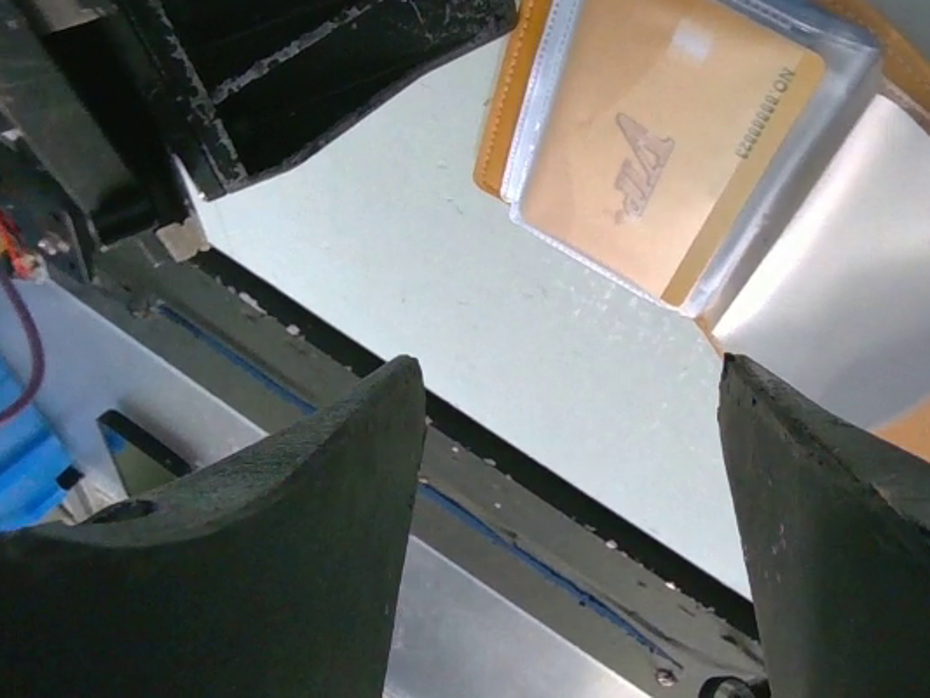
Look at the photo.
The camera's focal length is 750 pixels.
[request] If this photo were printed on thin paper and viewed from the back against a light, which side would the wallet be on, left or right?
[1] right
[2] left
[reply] [2]
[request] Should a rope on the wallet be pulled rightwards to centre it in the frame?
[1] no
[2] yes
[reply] [1]
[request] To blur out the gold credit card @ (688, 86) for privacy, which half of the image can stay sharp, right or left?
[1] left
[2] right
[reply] [1]
